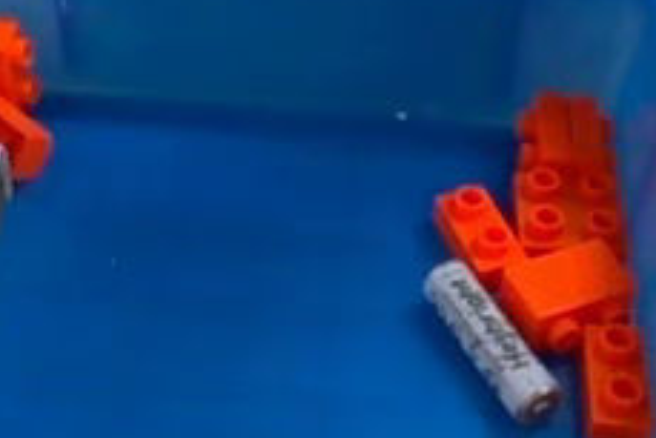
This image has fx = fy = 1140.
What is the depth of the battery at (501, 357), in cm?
28.5
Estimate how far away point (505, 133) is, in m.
0.359
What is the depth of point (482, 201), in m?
0.319
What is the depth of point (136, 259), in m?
0.319
